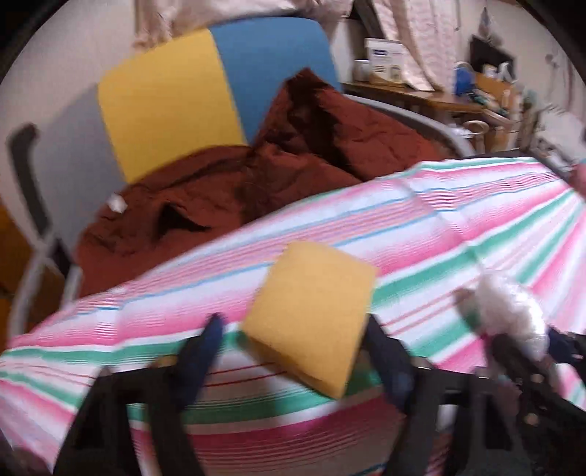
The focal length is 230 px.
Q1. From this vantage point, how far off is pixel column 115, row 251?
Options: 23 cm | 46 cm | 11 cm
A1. 46 cm

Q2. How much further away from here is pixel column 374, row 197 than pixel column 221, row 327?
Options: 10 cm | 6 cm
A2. 10 cm

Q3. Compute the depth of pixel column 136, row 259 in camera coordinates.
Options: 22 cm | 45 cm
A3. 45 cm

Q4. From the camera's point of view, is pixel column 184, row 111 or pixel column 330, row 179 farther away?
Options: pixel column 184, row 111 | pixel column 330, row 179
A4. pixel column 184, row 111

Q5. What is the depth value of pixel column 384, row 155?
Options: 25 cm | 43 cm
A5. 43 cm

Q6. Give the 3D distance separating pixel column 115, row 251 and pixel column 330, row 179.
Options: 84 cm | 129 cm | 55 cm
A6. 55 cm

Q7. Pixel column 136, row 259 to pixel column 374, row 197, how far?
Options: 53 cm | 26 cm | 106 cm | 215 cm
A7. 53 cm

